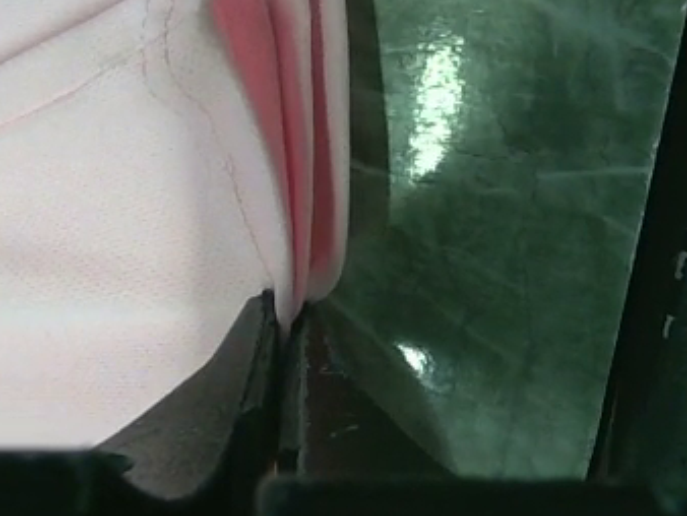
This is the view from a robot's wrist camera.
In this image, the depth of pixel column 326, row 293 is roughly 15 centimeters.
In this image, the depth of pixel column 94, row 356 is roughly 18 centimeters.
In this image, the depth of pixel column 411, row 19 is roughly 14 centimeters.
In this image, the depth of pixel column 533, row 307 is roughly 14 centimeters.
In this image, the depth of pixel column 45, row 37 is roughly 16 centimeters.
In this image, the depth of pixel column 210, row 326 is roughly 16 centimeters.
